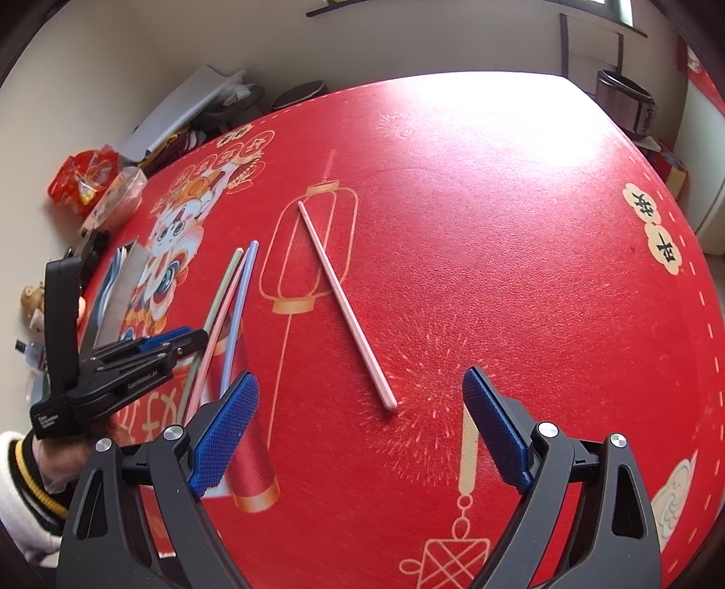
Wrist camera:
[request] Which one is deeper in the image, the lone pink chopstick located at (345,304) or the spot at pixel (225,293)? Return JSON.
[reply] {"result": "spot at pixel (225,293)"}
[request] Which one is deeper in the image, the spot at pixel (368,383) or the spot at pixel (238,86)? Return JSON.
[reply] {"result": "spot at pixel (238,86)"}
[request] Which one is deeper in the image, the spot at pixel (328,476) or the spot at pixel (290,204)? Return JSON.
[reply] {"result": "spot at pixel (290,204)"}
